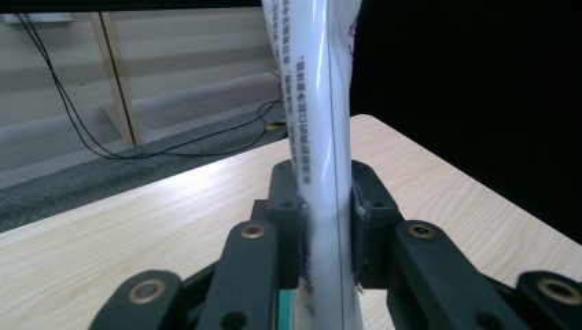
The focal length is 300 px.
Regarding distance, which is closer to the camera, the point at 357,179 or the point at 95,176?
the point at 357,179

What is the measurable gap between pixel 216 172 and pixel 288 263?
1.176 ft

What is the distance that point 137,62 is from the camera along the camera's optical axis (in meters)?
1.263

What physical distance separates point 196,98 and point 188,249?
1.588m

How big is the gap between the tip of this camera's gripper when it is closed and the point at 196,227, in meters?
0.269

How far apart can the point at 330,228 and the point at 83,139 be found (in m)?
1.708

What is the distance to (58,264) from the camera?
29.3 cm

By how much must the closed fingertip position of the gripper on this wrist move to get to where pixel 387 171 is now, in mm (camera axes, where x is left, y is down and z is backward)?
(-142, 2, -355)

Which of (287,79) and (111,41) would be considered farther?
(111,41)

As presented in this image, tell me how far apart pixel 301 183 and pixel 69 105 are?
141.0 cm

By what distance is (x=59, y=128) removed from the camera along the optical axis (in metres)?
1.464

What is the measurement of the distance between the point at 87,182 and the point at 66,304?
123.1 cm

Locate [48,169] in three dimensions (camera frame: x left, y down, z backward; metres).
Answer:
(1.074, 0.020, -1.308)

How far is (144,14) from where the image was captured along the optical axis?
46.15 inches

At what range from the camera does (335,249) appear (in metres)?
0.085

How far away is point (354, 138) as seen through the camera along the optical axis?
52.9 cm

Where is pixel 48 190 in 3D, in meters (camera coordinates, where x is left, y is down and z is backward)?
(1.007, 0.104, -1.227)

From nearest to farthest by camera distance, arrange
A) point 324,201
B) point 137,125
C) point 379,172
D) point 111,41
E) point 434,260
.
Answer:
1. point 434,260
2. point 324,201
3. point 379,172
4. point 111,41
5. point 137,125

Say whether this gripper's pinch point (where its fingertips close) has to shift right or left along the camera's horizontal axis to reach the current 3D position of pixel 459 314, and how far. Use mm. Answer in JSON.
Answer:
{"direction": "right", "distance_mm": 19}

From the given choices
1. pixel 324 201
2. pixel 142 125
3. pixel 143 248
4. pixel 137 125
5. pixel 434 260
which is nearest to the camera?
pixel 434 260

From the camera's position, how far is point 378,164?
0.479 meters

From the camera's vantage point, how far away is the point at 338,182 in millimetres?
83

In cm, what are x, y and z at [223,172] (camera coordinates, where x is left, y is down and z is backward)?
(9.7, 1.0, -42.4)

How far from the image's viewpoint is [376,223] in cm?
7.7

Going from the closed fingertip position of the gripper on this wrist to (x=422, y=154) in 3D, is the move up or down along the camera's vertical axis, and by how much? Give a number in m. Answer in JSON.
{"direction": "up", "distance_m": 0.026}

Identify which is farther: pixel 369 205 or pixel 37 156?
pixel 37 156

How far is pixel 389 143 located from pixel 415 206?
0.150m
